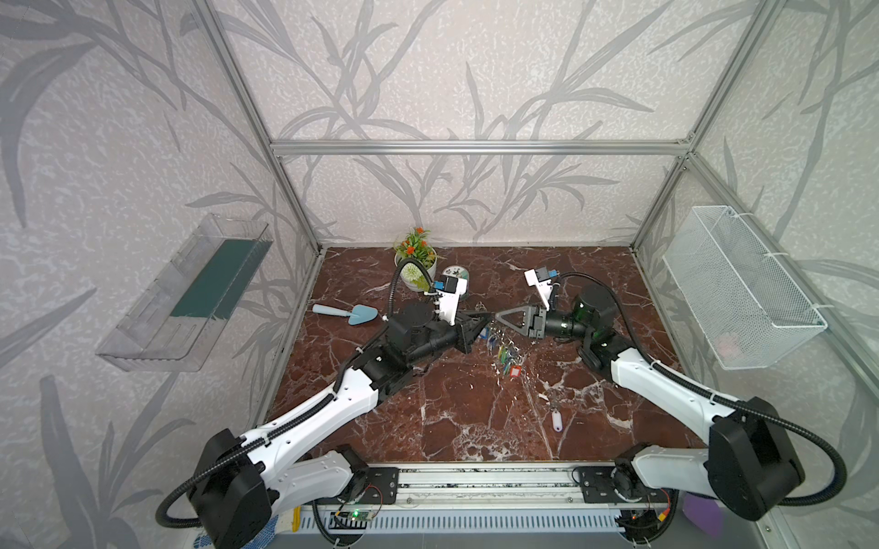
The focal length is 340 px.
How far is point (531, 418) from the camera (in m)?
0.851
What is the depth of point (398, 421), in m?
0.845
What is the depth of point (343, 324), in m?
1.031
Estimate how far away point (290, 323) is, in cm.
108.8
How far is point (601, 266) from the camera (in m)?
1.186
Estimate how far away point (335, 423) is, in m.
0.494
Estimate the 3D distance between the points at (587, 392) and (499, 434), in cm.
26.3
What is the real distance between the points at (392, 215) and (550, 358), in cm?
70.8
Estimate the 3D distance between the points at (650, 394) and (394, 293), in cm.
44.2
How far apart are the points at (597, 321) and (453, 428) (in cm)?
45.7
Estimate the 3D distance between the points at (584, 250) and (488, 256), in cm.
35.8
